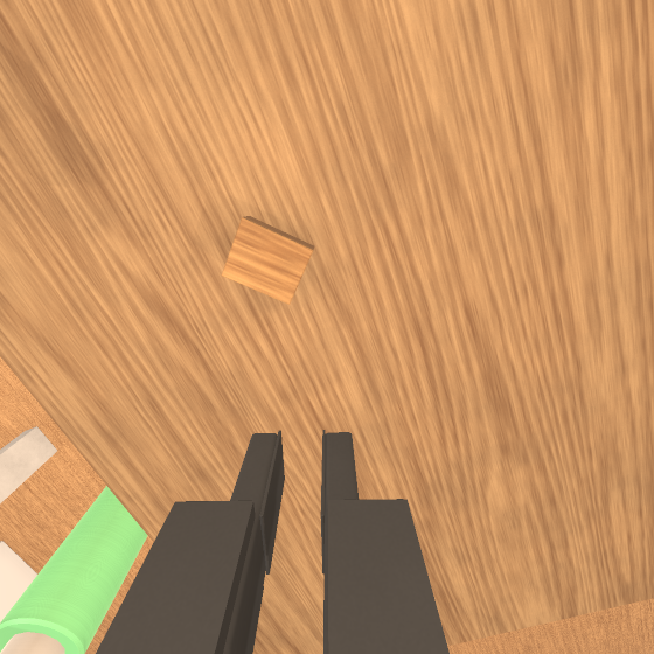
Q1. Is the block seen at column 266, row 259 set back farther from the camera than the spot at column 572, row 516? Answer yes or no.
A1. no

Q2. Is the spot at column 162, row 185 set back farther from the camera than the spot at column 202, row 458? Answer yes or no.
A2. no

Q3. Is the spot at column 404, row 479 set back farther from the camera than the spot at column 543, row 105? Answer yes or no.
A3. yes

